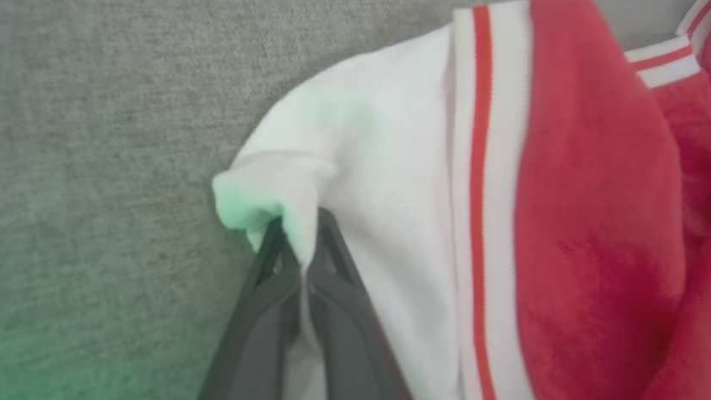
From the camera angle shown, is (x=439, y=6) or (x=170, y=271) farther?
(x=439, y=6)

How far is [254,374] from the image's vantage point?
6.3 cm

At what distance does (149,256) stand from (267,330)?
3.7cm

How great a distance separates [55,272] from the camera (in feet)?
0.263

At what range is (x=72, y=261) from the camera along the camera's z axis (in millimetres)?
82

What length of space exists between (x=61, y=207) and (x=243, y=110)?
4.6 centimetres

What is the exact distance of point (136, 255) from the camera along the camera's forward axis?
0.087 metres

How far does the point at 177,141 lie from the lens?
3.69 inches

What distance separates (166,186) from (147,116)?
0.017 m

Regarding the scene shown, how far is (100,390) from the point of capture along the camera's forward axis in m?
0.082

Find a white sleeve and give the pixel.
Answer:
(378, 136)

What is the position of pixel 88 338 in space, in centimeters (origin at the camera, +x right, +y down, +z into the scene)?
(-5.3, 2.8, 8.2)

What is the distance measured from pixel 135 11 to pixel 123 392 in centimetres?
8.6

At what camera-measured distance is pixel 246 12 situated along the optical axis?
107 mm

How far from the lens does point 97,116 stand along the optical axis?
87mm

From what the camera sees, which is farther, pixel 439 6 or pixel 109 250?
pixel 439 6

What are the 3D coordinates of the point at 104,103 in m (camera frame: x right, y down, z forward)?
(-0.057, -0.022, 0.088)

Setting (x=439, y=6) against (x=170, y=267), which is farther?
(x=439, y=6)
